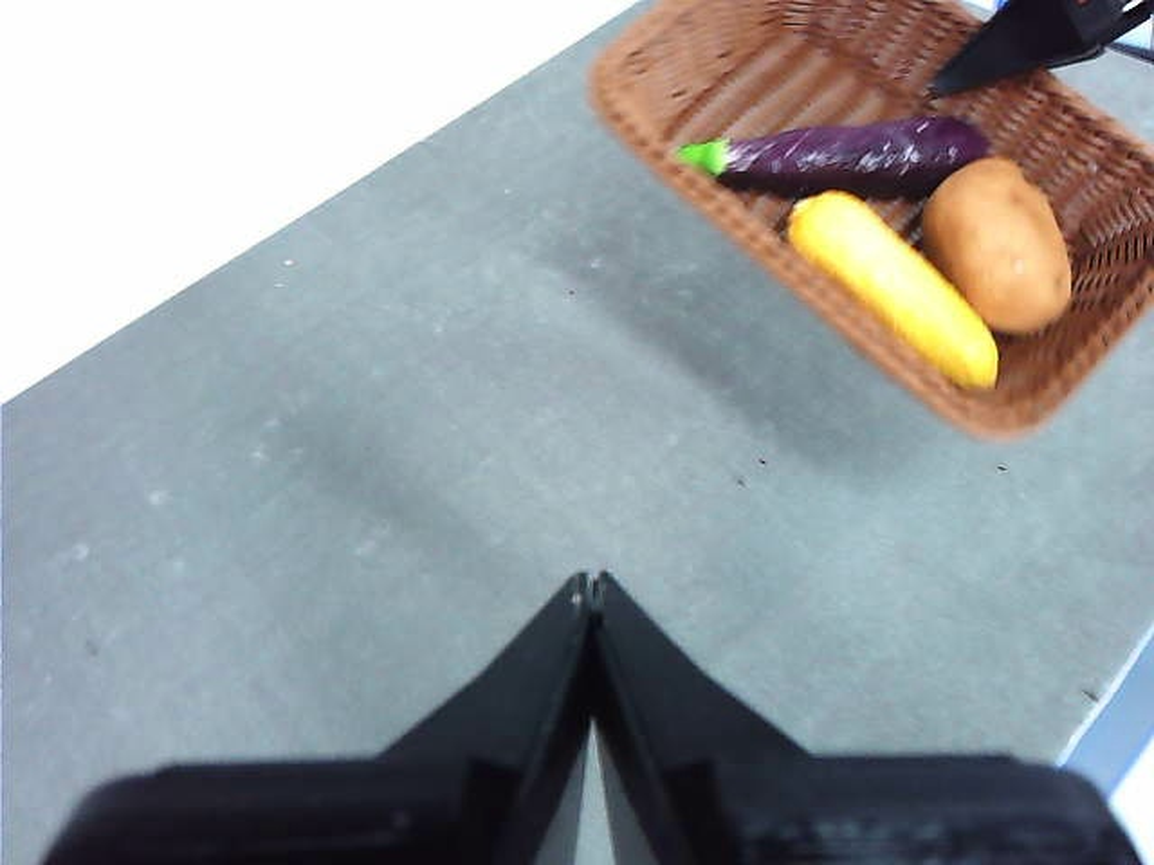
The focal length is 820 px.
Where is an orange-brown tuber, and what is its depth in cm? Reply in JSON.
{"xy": [996, 244], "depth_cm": 42.5}
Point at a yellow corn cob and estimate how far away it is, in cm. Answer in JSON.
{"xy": [893, 291], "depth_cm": 42.4}
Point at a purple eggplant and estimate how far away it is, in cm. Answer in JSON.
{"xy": [848, 157], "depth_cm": 46.6}
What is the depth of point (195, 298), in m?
0.777
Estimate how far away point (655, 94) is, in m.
0.490
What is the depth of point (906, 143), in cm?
46.4
